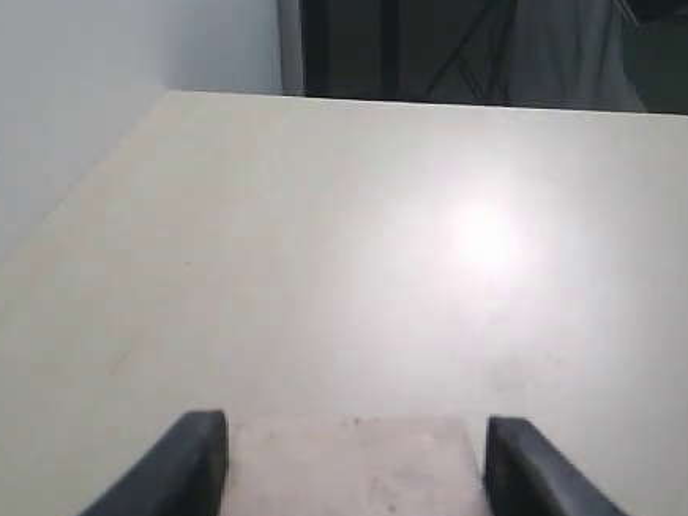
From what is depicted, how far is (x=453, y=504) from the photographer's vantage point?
10.1cm

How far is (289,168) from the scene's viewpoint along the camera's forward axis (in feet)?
2.435

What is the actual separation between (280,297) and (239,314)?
34 millimetres

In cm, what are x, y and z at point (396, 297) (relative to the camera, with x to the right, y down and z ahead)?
(3.9, 2.9, 56.3)

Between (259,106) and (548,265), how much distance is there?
16.18 inches

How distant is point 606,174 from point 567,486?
0.675 meters

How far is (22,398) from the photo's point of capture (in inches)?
18.94

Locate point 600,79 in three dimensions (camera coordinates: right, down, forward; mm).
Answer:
(619, -430, 1879)

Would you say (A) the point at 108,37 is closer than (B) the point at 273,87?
Yes

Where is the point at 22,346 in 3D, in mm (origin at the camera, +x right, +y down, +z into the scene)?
(-213, 59, 522)

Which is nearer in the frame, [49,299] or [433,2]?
[49,299]

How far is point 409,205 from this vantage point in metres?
0.676

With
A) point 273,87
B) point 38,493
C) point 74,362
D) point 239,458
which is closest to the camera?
point 239,458

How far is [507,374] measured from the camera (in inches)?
19.38

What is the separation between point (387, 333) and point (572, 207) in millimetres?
239

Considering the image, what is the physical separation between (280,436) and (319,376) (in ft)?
1.243

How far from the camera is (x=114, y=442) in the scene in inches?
17.73

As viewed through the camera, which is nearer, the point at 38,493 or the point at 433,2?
the point at 38,493

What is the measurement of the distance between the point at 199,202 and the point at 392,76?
1.971 metres

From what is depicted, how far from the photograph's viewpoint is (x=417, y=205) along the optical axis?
676 mm

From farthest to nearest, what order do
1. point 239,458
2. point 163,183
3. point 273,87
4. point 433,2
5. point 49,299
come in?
point 433,2 > point 273,87 > point 163,183 > point 49,299 > point 239,458

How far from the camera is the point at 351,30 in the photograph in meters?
3.214

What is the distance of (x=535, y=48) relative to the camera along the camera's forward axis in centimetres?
220.8
